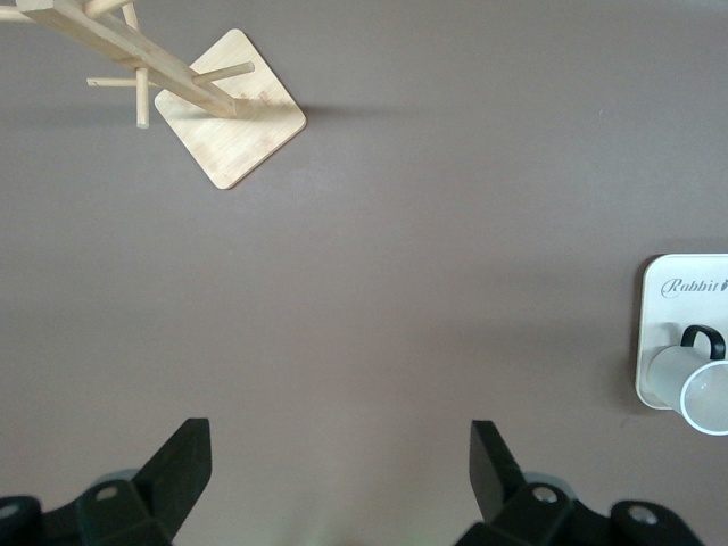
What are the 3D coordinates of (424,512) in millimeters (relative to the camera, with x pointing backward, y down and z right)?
(-682, 365, 89)

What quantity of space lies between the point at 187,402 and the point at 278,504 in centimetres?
21.8

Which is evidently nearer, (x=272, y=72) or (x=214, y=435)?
(x=272, y=72)

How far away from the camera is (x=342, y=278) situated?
0.64m

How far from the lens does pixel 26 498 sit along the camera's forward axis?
10.3cm

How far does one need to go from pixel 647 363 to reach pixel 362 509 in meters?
0.48

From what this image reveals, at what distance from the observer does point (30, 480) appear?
0.73m

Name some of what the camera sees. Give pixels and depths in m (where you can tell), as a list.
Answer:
- cup (700, 381)
- tray (671, 284): 0.603 m

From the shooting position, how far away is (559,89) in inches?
22.84

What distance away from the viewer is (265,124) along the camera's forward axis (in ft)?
2.00

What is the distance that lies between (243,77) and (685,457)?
83.2 centimetres

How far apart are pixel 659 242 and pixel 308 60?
0.54 metres

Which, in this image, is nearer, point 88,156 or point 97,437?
point 88,156

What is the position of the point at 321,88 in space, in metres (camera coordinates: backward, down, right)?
(-0.604, -0.261, -0.064)

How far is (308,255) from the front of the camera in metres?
0.64

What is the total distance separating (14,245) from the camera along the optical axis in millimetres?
671

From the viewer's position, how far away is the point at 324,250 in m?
0.64
